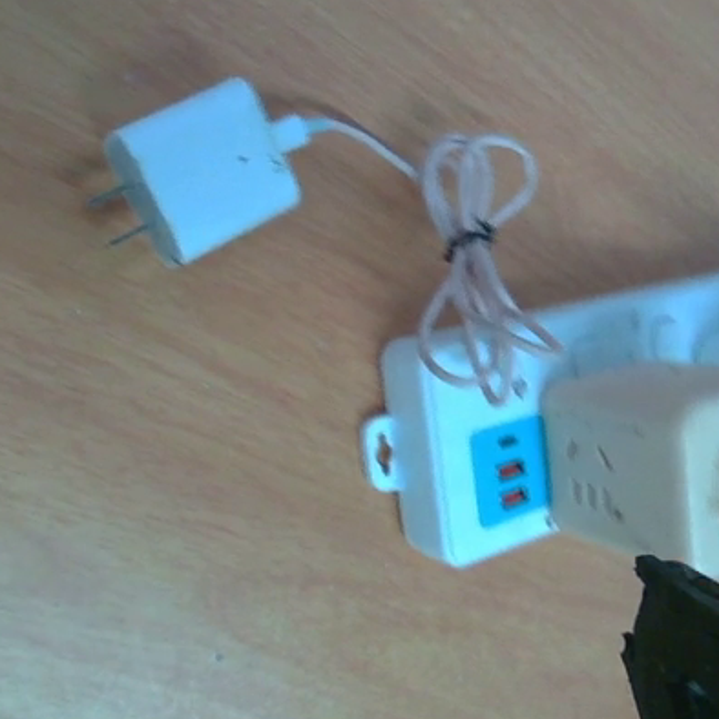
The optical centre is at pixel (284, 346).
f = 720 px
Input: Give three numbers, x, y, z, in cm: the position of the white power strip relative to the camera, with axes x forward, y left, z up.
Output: 23.7, -4.9, -3.5
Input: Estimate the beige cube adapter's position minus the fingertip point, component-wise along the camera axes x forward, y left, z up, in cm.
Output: 10.7, -11.2, 0.1
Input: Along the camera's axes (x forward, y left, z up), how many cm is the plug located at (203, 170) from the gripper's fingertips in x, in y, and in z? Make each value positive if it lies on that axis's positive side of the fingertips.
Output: 10.6, 2.3, 8.4
